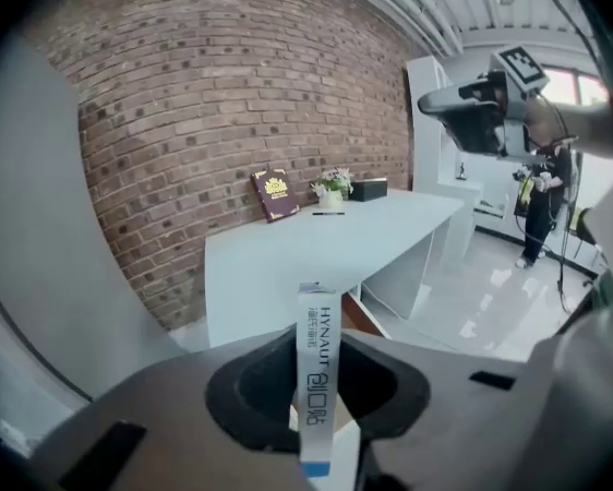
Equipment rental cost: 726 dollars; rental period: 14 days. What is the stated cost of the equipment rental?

726 dollars

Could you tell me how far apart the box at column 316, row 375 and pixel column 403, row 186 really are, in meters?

Straight line: 1.710 m.

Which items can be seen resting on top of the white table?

Dark red book, potted flowers, black box, dark pen-like object

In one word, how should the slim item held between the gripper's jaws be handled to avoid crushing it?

Gently

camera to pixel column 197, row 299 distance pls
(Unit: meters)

Pixel column 197, row 299 sits about 0.730 m away.

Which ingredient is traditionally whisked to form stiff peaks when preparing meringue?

Egg whites

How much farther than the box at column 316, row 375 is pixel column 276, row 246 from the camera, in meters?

Close to 0.407 m.

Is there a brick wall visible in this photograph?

Yes, there is.

